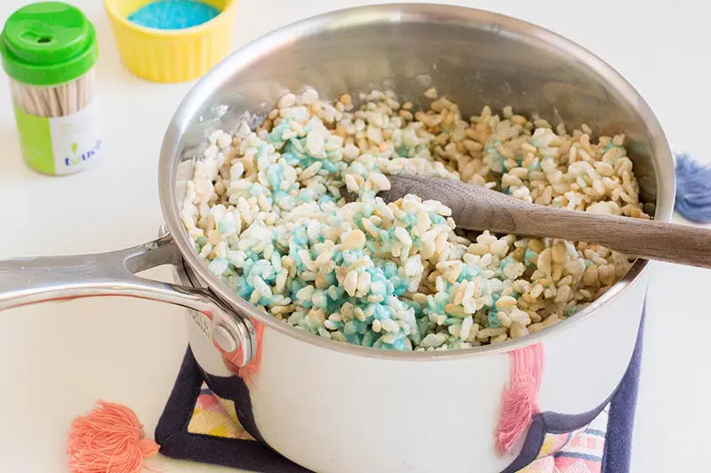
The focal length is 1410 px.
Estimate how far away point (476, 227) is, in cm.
60.8
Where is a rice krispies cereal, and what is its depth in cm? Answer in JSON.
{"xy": [406, 238], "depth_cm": 57.2}
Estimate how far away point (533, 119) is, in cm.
67.3
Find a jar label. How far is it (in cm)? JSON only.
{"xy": [60, 140], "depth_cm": 69.2}
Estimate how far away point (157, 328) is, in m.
0.639
